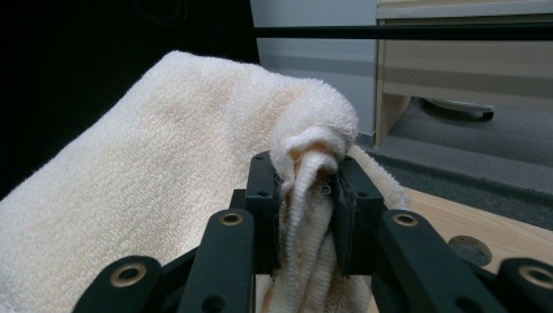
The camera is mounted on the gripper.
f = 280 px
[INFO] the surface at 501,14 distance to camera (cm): 99
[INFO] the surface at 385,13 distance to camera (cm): 119
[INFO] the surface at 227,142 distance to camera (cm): 12
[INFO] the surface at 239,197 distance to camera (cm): 8
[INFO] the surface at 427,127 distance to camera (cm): 167
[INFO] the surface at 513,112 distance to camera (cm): 165
